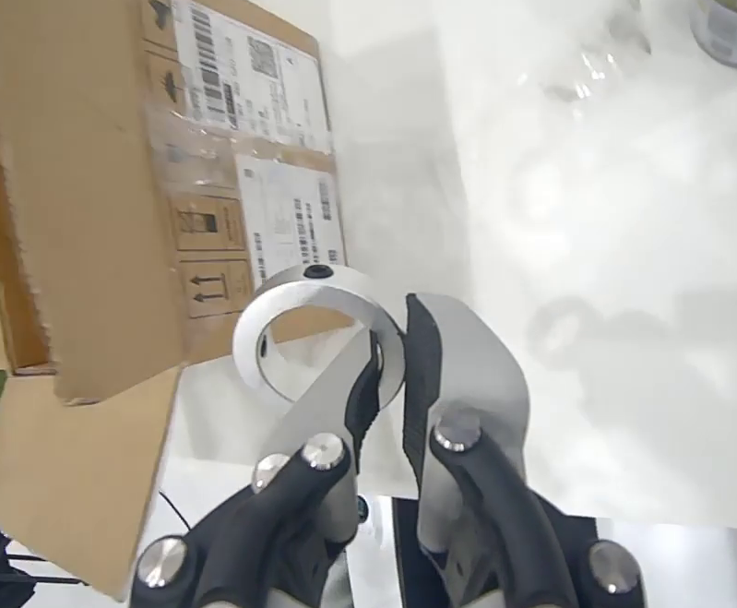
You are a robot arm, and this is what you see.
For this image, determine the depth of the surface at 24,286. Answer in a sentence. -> Along the camera's viewing axis, the surface at 24,286 is 44.5 cm out.
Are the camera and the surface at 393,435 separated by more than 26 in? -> no
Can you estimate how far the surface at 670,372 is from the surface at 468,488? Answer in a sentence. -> The vector from the surface at 468,488 to the surface at 670,372 has a length of 22.7 cm.
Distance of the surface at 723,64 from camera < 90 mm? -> no
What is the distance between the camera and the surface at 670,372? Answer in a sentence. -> Along the camera's viewing axis, the surface at 670,372 is 23.8 cm out.
